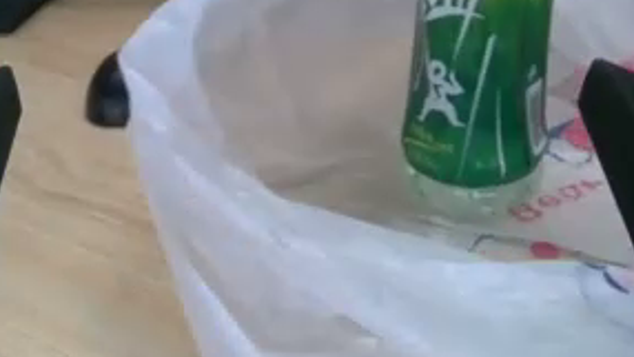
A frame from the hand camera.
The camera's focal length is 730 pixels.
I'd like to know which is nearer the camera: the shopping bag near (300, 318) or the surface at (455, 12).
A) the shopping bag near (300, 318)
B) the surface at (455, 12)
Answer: A)
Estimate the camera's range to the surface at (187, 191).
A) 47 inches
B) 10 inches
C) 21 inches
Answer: B)
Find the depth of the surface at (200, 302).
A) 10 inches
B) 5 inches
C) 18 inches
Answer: A)
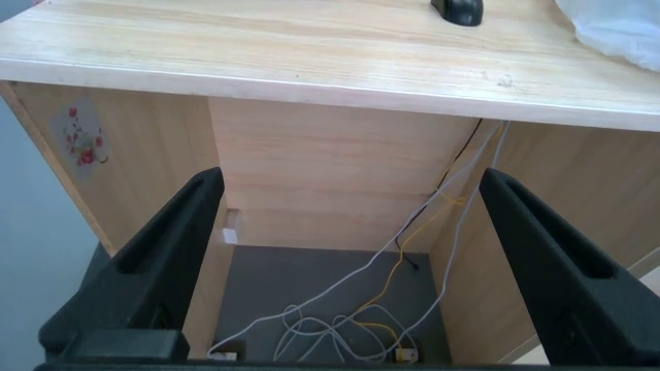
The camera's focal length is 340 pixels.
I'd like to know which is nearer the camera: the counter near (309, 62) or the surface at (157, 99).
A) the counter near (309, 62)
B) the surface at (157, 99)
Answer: A)
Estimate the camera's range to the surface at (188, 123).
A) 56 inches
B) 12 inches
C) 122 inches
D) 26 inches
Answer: D)
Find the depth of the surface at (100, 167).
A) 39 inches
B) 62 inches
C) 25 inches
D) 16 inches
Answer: D)
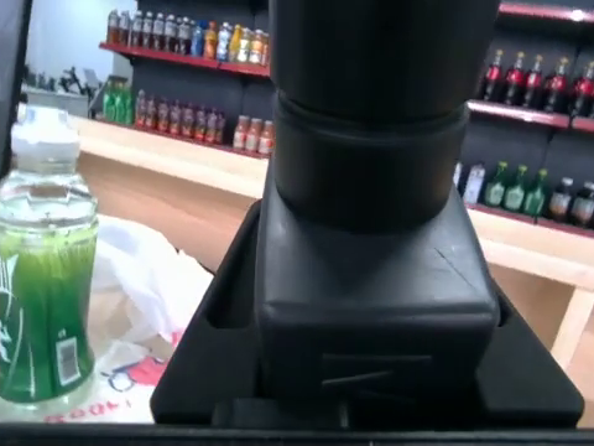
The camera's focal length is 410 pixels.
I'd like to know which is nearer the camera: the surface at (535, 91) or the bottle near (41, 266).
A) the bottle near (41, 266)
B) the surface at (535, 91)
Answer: A)
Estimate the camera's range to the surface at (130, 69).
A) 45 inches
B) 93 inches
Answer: B)
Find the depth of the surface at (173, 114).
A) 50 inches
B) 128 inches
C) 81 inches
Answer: C)
